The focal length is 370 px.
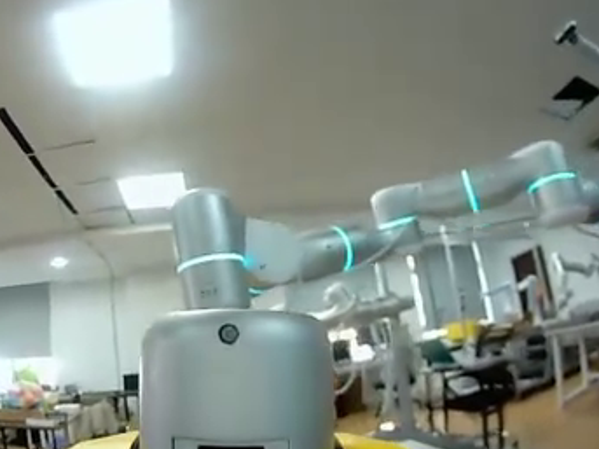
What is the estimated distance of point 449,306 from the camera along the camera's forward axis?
4.64 metres

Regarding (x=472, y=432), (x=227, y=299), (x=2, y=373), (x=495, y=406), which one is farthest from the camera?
(x=2, y=373)

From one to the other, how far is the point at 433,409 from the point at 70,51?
3350mm

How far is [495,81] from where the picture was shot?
8.410 feet

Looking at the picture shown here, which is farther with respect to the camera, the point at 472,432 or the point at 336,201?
the point at 336,201

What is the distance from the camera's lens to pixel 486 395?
2.17 meters

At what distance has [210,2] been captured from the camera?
1.66 m

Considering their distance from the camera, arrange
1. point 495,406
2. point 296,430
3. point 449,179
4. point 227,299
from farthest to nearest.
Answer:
point 495,406 > point 449,179 > point 227,299 > point 296,430

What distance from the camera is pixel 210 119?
2.59 meters

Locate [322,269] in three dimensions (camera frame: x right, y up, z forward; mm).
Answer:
(45, -88, 719)

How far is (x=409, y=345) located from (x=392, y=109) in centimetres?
179.5

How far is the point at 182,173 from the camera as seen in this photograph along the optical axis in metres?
3.18

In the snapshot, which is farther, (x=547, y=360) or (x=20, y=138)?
(x=547, y=360)

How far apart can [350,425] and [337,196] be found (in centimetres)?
264.0

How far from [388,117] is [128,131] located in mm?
2039

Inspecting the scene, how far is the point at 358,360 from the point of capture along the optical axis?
14.837 feet

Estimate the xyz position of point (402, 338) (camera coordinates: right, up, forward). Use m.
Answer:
(0.701, -0.728, 2.313)

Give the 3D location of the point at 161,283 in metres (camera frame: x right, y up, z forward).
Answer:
(-1.826, -0.770, 4.627)

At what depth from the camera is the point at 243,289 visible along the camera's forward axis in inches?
20.27

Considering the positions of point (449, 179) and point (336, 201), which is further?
point (336, 201)

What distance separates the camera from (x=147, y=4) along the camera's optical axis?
1471 millimetres

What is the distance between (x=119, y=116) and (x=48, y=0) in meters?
1.07

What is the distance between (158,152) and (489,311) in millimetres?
4611
